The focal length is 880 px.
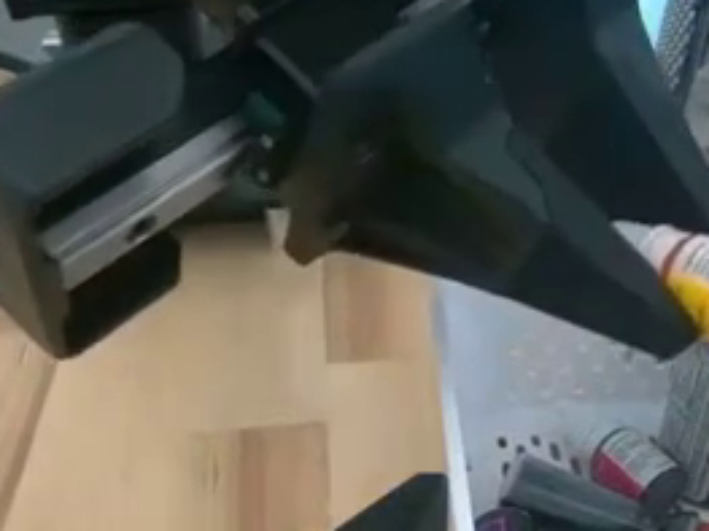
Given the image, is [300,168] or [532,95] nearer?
[300,168]

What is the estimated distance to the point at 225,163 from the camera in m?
0.156

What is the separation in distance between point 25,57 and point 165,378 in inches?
12.93

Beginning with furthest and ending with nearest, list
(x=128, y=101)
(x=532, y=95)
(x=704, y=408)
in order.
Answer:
(x=704, y=408) → (x=532, y=95) → (x=128, y=101)

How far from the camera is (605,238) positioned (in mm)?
157

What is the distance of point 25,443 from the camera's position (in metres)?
0.294

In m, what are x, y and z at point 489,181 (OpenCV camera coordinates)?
(0.024, -0.014, 0.153)

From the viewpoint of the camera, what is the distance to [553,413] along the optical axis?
280 millimetres

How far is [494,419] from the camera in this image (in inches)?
11.06

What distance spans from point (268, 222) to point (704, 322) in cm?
26.1

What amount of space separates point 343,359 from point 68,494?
9.8 centimetres

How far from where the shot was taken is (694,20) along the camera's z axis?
10.54 inches

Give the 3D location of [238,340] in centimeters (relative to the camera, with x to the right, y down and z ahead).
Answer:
(-4.0, 2.8, 33.1)

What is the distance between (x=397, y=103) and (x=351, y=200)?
0.029 meters

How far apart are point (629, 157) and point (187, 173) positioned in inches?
3.44

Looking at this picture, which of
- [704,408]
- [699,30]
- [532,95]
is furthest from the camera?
[699,30]

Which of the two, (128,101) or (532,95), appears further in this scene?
(532,95)

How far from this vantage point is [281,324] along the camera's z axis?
1.112ft

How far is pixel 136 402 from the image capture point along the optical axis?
0.307 m

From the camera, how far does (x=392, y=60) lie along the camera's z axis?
0.474 feet

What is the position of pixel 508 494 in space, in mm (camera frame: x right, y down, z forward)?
(44, 66, 244)

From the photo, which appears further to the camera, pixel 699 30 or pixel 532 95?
pixel 699 30

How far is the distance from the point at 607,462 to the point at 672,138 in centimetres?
11.3
